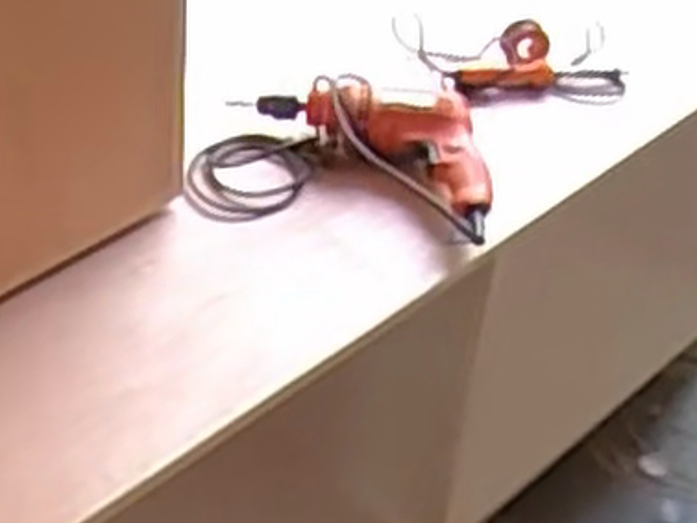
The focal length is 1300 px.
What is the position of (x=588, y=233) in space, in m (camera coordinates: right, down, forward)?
(0.280, -0.033, 1.561)

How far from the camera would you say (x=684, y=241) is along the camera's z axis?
1960 millimetres

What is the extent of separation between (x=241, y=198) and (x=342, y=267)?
16.2 cm

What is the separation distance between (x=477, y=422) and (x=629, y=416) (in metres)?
0.44

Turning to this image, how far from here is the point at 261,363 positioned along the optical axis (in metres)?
1.16

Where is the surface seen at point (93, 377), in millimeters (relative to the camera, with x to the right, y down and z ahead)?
(-222, 102, 1121)

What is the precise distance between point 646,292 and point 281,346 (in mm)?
959

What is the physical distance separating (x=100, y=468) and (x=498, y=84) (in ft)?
2.64

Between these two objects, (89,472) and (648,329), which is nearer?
(89,472)

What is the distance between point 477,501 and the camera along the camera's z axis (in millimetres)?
1689

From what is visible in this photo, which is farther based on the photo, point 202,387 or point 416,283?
point 416,283

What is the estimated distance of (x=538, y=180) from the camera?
4.876 ft

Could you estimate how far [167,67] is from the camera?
1267 mm

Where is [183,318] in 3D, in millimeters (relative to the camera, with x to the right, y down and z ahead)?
(-152, 53, 1199)

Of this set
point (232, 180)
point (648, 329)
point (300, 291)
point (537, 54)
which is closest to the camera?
point (300, 291)

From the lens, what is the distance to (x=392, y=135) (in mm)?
1406

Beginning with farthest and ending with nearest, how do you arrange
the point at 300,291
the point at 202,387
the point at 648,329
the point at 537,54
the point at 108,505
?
1. the point at 648,329
2. the point at 537,54
3. the point at 300,291
4. the point at 202,387
5. the point at 108,505

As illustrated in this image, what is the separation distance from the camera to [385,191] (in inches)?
53.99

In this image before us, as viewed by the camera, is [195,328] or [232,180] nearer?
[195,328]

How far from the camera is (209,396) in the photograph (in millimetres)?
1106

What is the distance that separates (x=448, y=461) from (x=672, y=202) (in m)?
0.52

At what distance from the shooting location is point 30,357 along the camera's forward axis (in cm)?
114.3

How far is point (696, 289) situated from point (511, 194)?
0.74 meters
